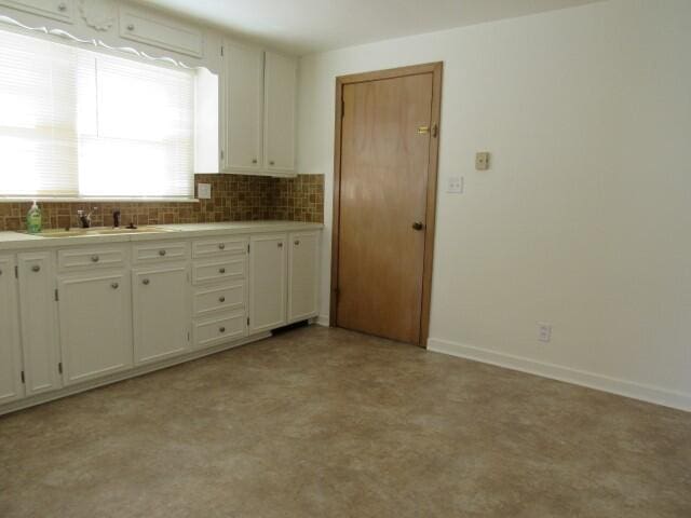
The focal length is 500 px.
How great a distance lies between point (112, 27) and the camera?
2.94 meters

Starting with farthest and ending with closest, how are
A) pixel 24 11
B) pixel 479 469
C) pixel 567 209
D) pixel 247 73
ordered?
pixel 247 73
pixel 567 209
pixel 24 11
pixel 479 469

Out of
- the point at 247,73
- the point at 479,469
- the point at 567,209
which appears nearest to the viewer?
the point at 479,469

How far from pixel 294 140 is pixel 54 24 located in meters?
1.94

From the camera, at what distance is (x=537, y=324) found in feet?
10.7

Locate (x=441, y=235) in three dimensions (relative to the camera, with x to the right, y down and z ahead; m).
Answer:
(0.69, -0.17, 3.60)

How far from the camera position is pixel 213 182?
4.04 meters

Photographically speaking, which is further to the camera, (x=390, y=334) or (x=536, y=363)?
(x=390, y=334)

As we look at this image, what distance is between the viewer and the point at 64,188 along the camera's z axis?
10.2 feet

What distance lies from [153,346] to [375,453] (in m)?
1.59

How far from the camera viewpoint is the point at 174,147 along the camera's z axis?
3.70 meters

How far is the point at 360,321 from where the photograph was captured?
410 cm

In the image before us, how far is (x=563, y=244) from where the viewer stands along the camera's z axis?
3.10 meters

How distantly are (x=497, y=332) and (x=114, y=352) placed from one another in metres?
2.44

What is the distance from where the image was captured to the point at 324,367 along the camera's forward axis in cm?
330

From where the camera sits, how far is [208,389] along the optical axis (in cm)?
291

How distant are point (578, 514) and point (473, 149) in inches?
90.0

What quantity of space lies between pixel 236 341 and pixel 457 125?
2.21 meters

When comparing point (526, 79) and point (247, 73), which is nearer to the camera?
point (526, 79)

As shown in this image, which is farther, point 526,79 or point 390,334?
point 390,334

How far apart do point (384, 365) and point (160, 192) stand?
2.05 metres

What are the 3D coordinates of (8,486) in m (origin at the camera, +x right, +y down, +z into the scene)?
(-1.31, 0.88, 1.93)

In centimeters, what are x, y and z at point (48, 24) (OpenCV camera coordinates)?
(-160, -127, 268)
